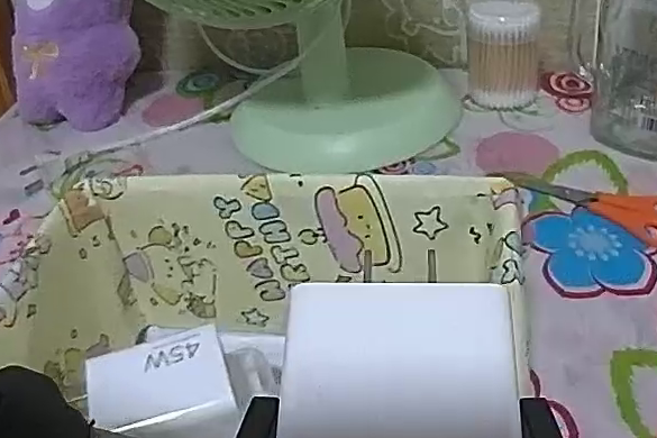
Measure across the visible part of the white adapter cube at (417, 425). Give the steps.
True size ≈ 3.7 cm
Edge pixels: (277, 425), (519, 425)
Size in the image = 519 − 277 = 242 px
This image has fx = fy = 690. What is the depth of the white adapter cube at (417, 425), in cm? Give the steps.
Distance = focal length × true size ÷ size in the image = 690 × 3.7 ÷ 242 = 10.5 cm
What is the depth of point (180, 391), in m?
0.240
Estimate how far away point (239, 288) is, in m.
0.312
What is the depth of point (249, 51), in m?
0.611
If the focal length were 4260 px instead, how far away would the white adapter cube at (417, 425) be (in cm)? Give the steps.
Distance = focal length × true size ÷ size in the image = 4260 × 3.7 ÷ 242 = 65.1 cm
